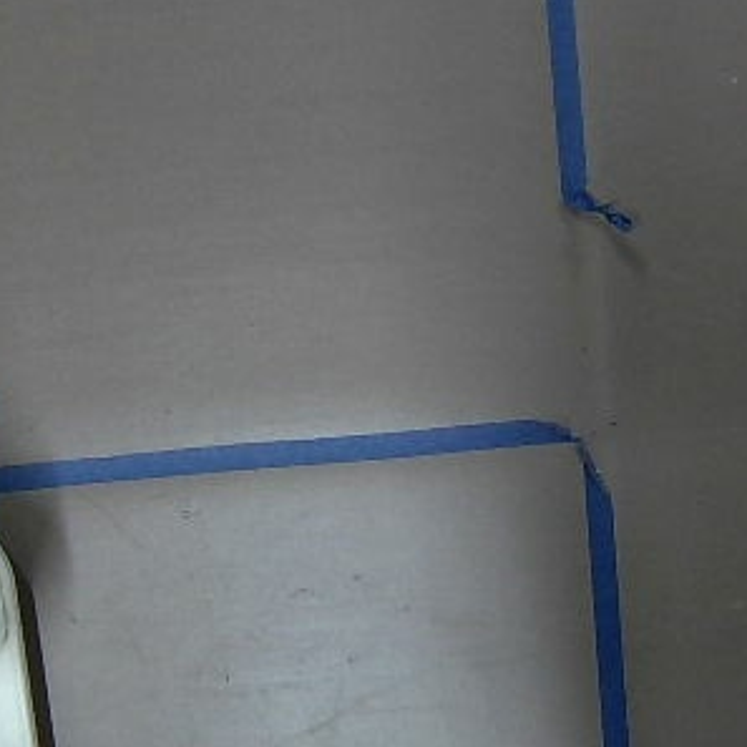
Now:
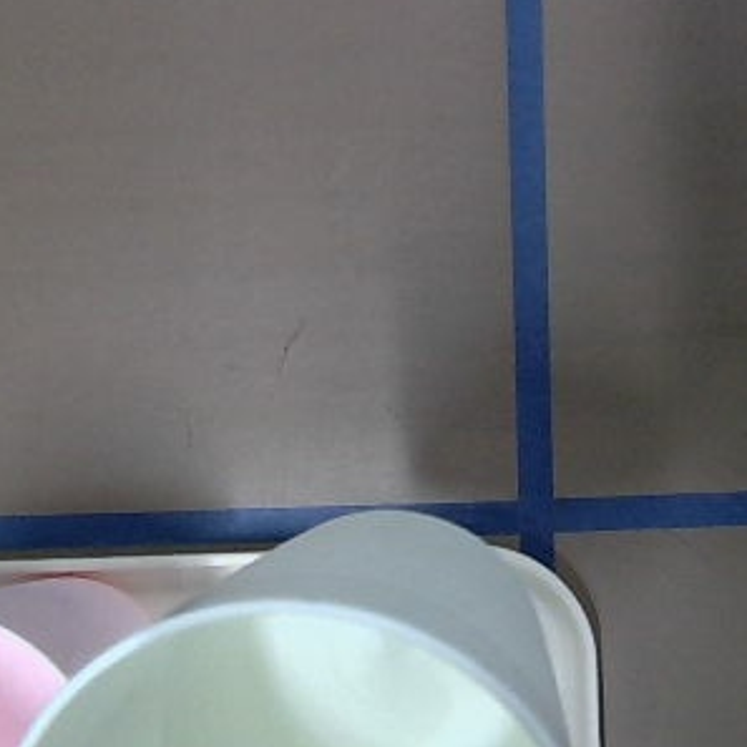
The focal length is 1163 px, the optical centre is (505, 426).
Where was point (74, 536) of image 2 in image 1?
out of view
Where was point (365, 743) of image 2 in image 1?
out of view
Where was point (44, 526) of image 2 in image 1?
out of view
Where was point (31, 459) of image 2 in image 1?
out of view
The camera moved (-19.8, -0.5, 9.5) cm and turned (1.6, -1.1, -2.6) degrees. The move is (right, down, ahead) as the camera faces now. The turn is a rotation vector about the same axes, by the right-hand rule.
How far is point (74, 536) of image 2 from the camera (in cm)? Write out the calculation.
In image 1: out of view, so can't triangulate
Estimated depth ≈ 35.7 cm
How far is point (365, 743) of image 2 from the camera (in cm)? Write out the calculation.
In image 1: out of view, so can't triangulate
Estimated depth ≈ 22.4 cm
